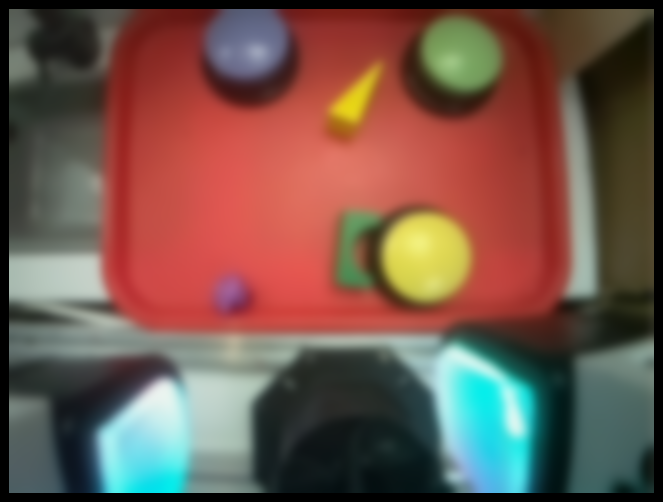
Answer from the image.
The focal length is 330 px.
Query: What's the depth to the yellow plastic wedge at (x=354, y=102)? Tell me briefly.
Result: Depth: 27.1 centimeters.
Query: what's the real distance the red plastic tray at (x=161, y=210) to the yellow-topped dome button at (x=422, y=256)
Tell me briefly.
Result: Looks like 22.9 centimeters.
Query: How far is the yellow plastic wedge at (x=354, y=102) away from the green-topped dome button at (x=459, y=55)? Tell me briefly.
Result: Close to 9.8 centimeters.
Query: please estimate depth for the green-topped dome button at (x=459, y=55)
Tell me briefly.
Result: Depth: 26.6 centimeters.
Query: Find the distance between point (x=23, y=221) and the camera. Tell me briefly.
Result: Close to 29.4 centimeters.
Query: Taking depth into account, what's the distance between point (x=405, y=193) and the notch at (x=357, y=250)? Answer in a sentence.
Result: The distance is about 6.8 centimeters.
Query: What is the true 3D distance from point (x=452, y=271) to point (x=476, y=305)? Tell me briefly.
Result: roughly 5.1 centimeters
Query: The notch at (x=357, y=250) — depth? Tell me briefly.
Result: Maybe 28.4 centimeters.
